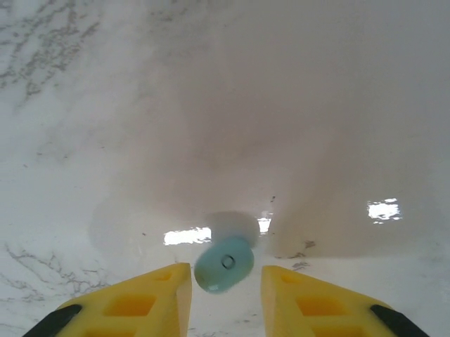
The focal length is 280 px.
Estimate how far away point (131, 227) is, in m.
0.110
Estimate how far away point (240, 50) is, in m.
0.072
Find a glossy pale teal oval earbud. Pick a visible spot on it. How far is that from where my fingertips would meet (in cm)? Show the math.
Where the fingertips would meet: at (226, 275), depth ≈ 9.3 cm
Glossy pale teal oval earbud: at (227, 262), depth ≈ 9.6 cm
Ahead = object depth - fingertip depth = 9.6 - 9.3 = 0.3 cm
Right of the fingertips ≈ 0.0 cm
Down from the fingertips ≈ -0.3 cm
Total distance = √(ahead² + right² + down²) = √(0.3² + 0.0² + (-0.3)²) = 0.4 cm
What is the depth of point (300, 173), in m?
0.083
